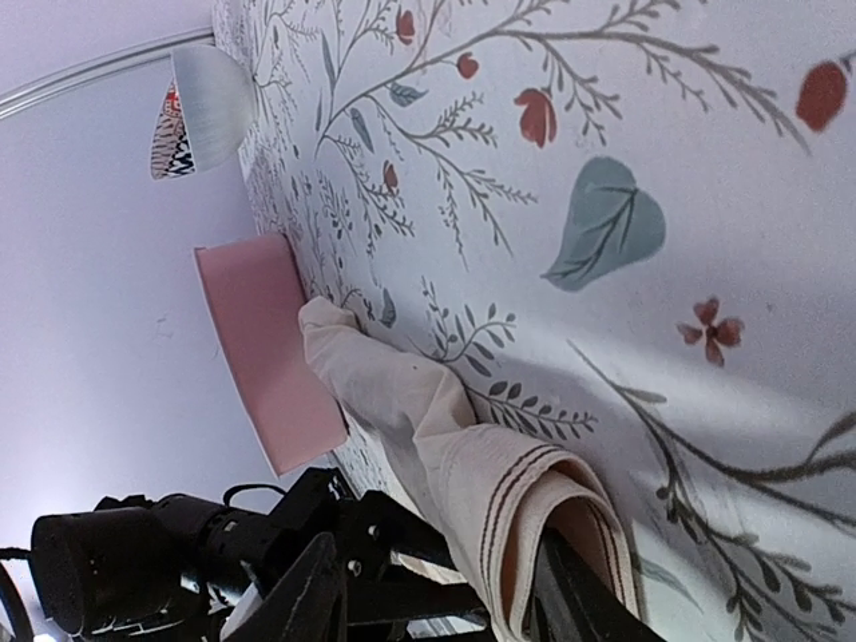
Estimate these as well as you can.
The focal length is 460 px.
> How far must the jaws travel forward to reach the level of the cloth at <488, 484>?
1.1 centimeters forward.
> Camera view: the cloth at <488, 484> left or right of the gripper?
That's right.
